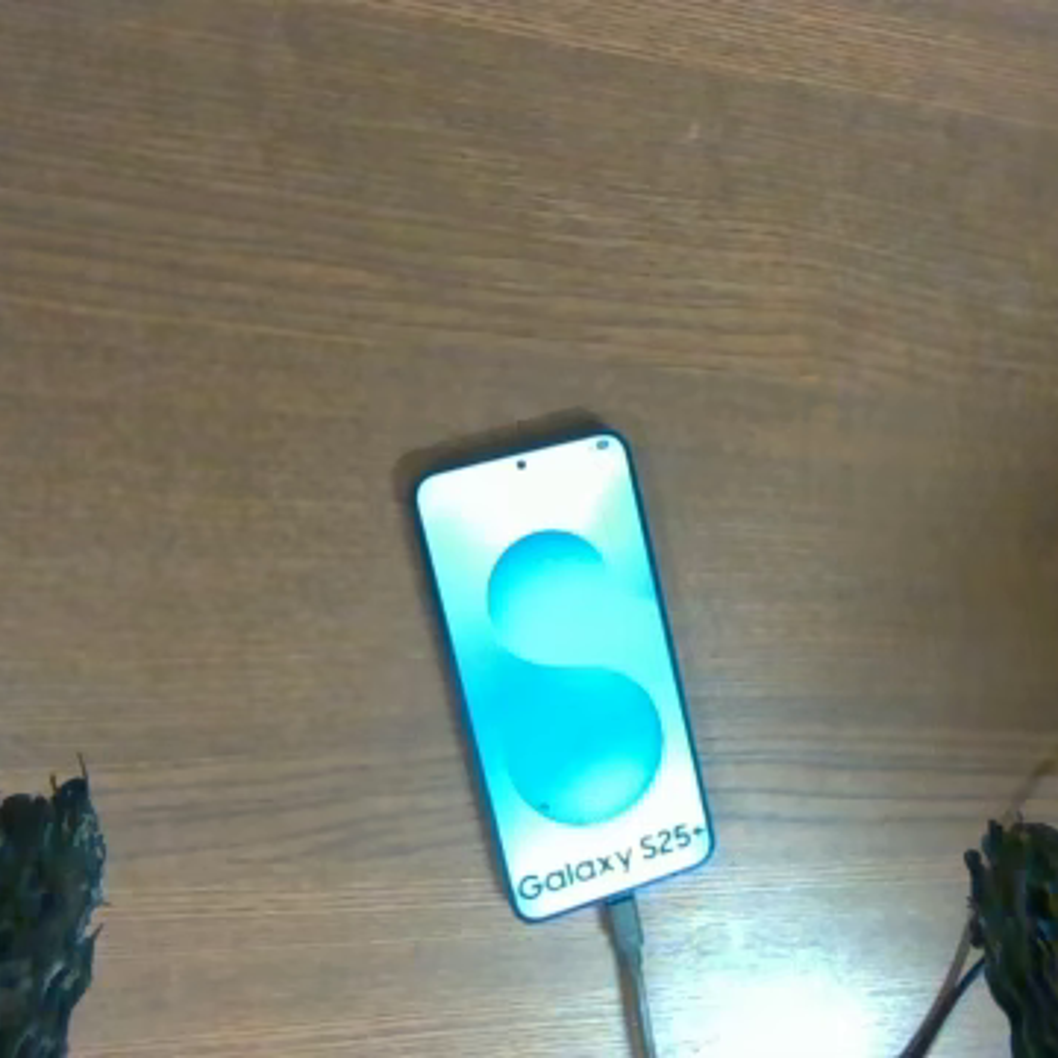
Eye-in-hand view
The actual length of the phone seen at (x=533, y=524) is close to 0.156 meters.
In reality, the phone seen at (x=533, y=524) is 0.073 meters wide.
